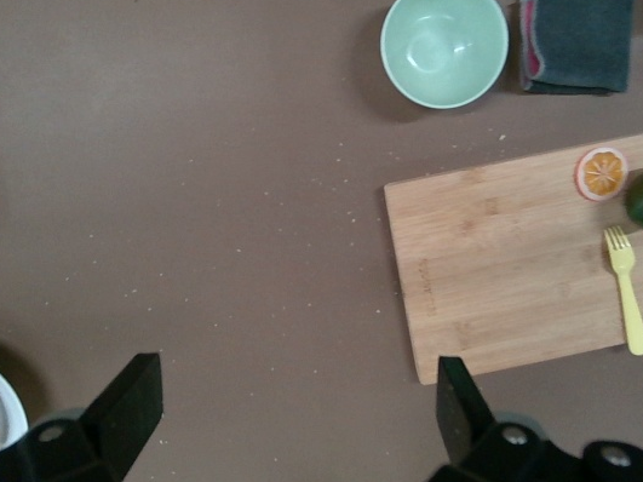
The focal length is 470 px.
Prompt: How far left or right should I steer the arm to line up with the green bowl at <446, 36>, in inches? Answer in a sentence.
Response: Measured left/right from the fingertips, the green bowl sits 5.0 in to the right.

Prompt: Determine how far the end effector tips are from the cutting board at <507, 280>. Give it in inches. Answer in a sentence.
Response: The separation between the fingertips and the cutting board at <507, 280> measures 16.2 in.

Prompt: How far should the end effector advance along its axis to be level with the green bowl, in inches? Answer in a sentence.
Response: Measured along the approach axis, the fingertips are short of the green bowl by 13.0 in.

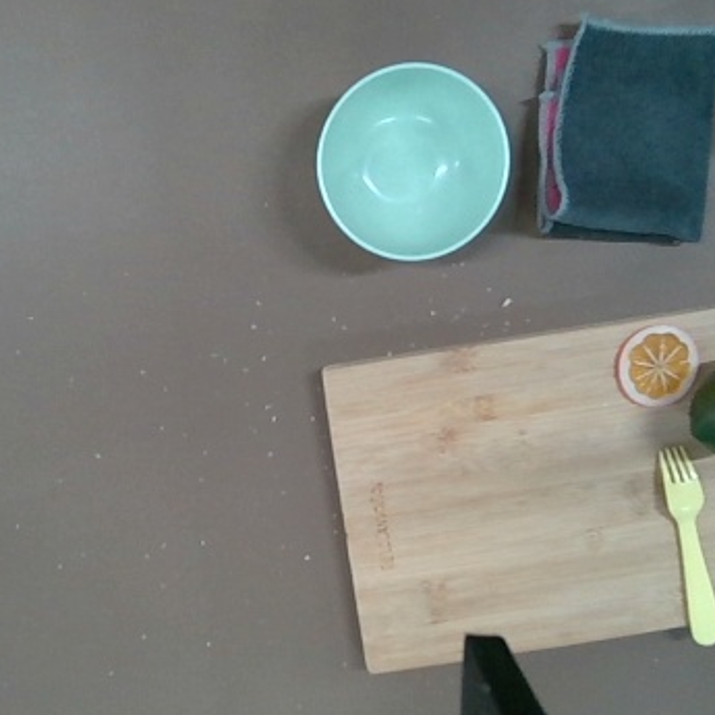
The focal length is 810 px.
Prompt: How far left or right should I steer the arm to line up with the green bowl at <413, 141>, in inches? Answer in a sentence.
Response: Measured left/right from the fingertips, the green bowl sits 3.9 in to the right.

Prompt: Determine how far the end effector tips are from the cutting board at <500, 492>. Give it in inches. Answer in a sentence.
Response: The separation between the fingertips and the cutting board measures 17.6 in.

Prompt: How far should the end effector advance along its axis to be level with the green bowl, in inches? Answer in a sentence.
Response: Measured along the approach axis, the fingertips are short of the green bowl by 15.2 in.

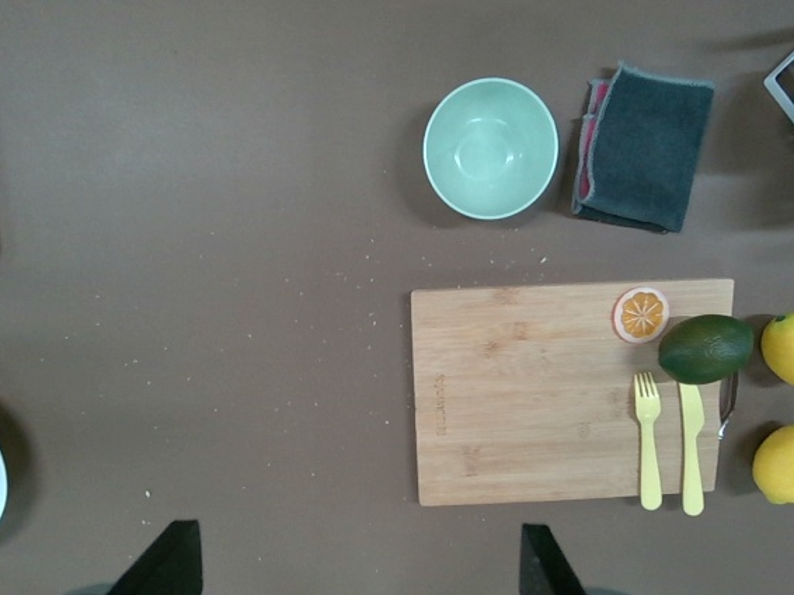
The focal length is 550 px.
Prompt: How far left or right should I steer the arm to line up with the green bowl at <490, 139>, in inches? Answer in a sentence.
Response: Measured left/right from the fingertips, the green bowl sits 3.8 in to the right.

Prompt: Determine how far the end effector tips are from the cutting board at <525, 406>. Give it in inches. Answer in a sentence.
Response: The separation between the fingertips and the cutting board measures 17.0 in.

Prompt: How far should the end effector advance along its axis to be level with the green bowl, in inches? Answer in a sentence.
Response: Measured along the approach axis, the fingertips are short of the green bowl by 14.7 in.

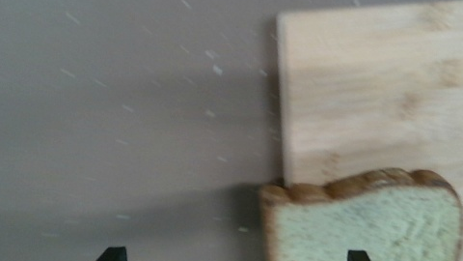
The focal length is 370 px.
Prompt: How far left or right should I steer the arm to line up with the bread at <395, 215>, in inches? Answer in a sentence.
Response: Measured left/right from the fingertips, the bread sits 3.8 in to the right.

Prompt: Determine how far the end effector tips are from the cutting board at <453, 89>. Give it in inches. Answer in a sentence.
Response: The separation between the fingertips and the cutting board measures 7.1 in.

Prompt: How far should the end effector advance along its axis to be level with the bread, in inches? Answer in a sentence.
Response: Measured along the approach axis, the fingertips are short of the bread by 3.1 in.

